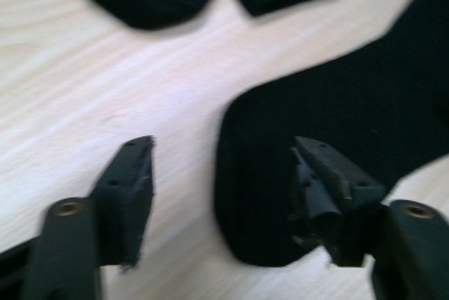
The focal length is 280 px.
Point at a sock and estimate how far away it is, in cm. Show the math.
Pixel: (380, 103)
Edges: (320, 65), (390, 188)
Apparent size = √((390 - 320)² + (188 - 65)²) = 142 px
True size ≈ 8.0 cm
Distance from the camera = focal length × true size / apparent size = 280 × 8.0 / 142 = 15.8 cm
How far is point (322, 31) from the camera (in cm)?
18.4
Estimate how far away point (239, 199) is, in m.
0.13
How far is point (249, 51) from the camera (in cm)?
16.9
